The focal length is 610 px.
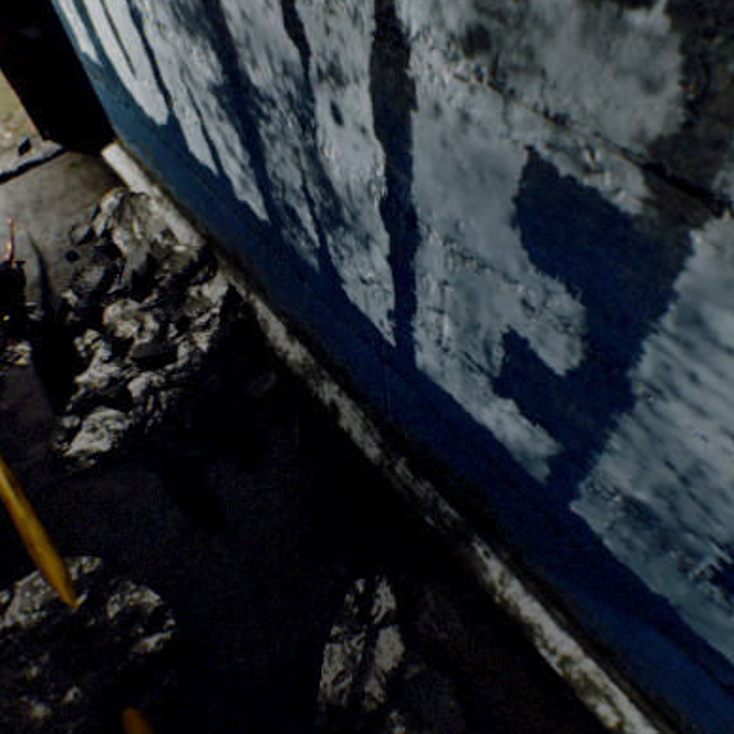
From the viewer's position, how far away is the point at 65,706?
5.88ft

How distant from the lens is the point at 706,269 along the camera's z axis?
68 centimetres

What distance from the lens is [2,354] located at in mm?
2621

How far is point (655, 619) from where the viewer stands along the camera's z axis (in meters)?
1.30

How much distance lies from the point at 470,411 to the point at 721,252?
0.84 metres

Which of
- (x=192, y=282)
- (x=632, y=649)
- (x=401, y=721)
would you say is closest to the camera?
(x=632, y=649)

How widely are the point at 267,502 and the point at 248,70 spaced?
4.71 feet

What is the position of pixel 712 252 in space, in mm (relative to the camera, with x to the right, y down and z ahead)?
(370, -125, 660)

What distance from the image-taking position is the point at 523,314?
3.36 feet

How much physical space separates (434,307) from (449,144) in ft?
1.40

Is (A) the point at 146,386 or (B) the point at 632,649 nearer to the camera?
(B) the point at 632,649

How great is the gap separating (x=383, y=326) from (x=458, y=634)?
100 cm

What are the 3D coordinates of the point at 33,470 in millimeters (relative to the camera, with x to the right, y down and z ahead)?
(-1302, 396, 2328)

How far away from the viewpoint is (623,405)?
0.95 metres

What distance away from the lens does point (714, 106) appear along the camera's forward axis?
0.56 m

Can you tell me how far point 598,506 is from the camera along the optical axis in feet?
3.97

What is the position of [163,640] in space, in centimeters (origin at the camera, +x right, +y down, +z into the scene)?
(-65, 86, 194)

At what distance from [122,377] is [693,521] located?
2076 millimetres

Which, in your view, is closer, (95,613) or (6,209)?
(95,613)

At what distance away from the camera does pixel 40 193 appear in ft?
10.7

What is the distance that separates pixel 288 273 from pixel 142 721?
1420mm

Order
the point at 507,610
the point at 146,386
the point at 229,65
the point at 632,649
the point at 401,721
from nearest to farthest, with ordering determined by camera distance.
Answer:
the point at 229,65
the point at 632,649
the point at 401,721
the point at 507,610
the point at 146,386

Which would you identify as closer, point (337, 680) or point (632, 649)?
point (632, 649)
